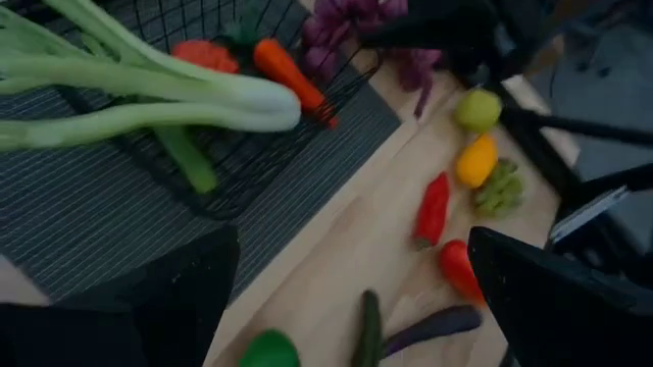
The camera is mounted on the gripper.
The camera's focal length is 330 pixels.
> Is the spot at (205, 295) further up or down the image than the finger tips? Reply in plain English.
In the image, the spot at (205, 295) appears further down.
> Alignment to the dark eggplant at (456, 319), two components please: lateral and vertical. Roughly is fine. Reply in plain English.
In the plane normal to the approach direction, the tool must move to align with the dark eggplant at (456, 319) by 162 mm right and 266 mm down.
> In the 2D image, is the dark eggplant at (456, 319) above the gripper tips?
No.
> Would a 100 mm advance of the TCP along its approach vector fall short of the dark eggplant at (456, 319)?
yes
